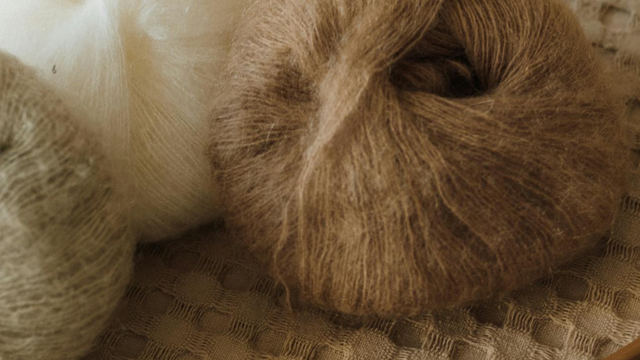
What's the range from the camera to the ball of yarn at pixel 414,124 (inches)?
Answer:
~14.8 inches
